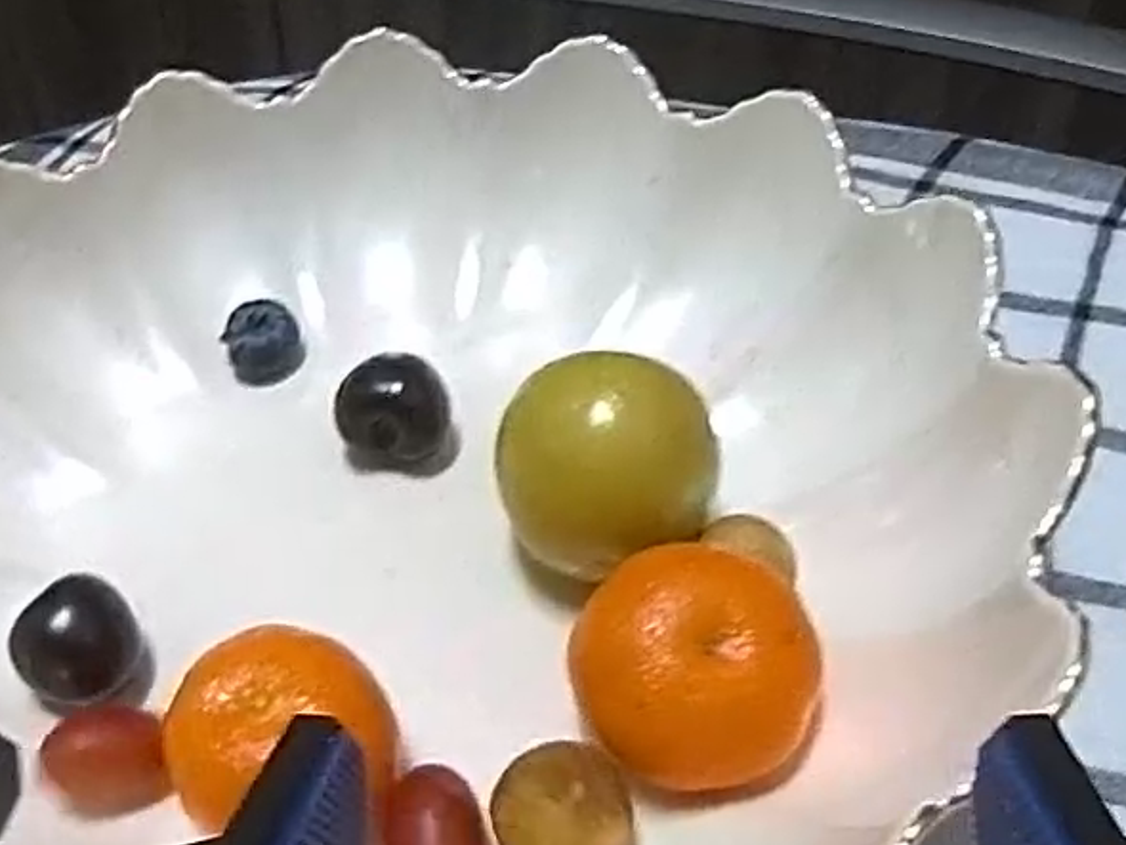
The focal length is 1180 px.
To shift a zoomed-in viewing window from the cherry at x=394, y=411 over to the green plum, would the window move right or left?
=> right
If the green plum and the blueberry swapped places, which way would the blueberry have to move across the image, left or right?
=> right
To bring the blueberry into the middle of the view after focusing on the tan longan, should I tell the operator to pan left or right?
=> left
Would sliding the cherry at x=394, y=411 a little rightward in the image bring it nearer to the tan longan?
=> yes
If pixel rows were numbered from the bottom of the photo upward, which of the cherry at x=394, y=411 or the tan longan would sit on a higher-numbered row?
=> the cherry
